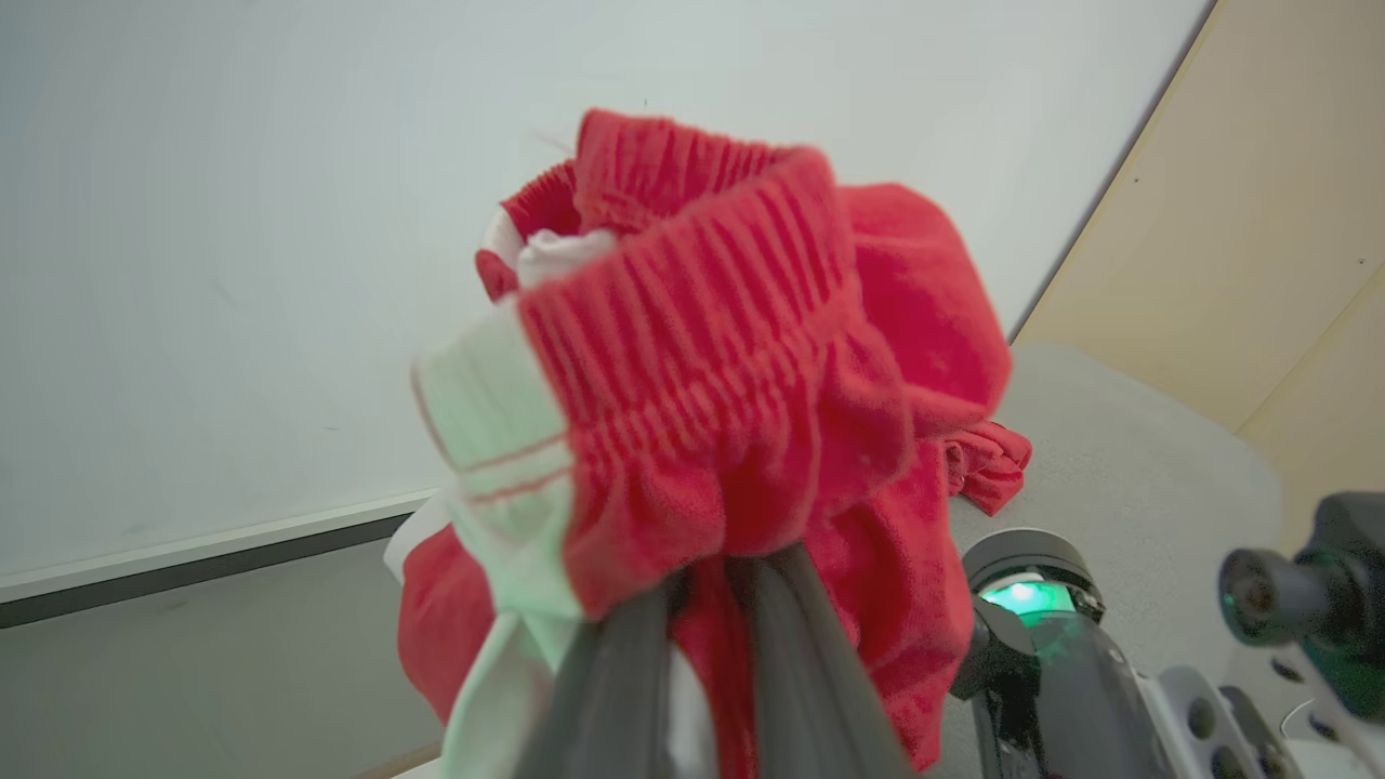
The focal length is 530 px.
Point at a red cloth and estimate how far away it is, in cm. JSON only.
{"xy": [988, 450], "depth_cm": 47.2}
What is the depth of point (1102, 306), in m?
1.21
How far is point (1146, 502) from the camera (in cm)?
58.8
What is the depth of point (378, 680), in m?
0.59
